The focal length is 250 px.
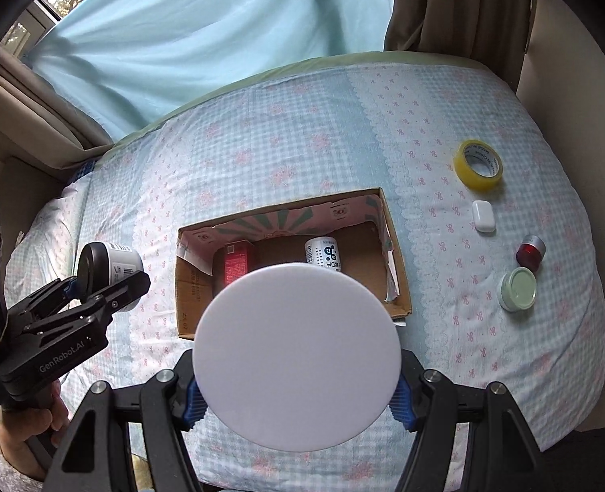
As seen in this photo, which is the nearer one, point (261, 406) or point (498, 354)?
point (261, 406)

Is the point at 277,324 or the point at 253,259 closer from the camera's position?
the point at 277,324

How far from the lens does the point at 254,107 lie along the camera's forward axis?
21.26 inches

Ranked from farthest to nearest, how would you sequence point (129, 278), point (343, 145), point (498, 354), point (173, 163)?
1. point (173, 163)
2. point (343, 145)
3. point (498, 354)
4. point (129, 278)

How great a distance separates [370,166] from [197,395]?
1.443 ft

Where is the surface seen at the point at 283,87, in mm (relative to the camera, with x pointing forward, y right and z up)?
(546, -48, 417)

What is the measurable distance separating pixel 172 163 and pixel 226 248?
354 millimetres

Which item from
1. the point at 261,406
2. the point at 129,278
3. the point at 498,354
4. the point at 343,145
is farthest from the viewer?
the point at 343,145

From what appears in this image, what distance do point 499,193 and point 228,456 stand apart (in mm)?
713

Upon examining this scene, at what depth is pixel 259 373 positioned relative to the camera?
65 mm

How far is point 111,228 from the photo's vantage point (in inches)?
22.02

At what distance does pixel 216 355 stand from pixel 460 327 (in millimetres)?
379

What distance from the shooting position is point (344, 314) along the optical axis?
0.07 metres

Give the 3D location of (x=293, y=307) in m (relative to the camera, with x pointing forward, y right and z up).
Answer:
(0.068, -0.003, -0.018)

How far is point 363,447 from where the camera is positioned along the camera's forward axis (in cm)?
27.8

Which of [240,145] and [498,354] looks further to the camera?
[240,145]

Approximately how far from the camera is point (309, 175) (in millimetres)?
446

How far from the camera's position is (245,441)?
1.040 ft

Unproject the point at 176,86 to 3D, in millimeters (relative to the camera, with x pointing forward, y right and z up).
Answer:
(754, -508, 672)

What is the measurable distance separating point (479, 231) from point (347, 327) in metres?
0.41

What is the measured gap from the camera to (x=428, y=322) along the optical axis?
33.0cm

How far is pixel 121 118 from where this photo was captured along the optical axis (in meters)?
0.81

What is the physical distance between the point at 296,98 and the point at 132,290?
1.826 ft
